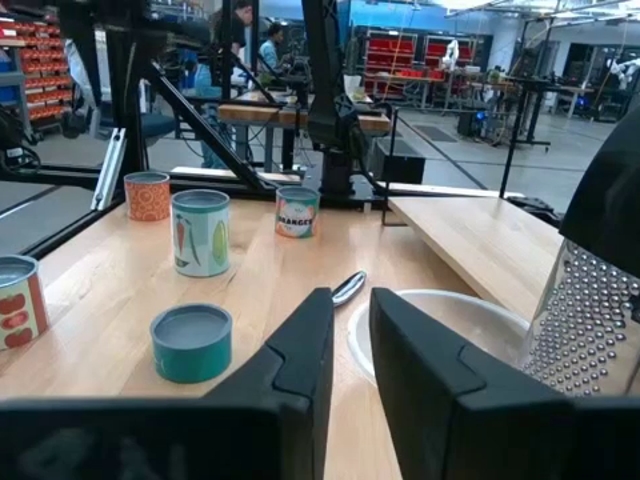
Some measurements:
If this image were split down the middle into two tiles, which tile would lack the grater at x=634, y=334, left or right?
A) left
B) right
A
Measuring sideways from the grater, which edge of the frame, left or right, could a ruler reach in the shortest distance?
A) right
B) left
A
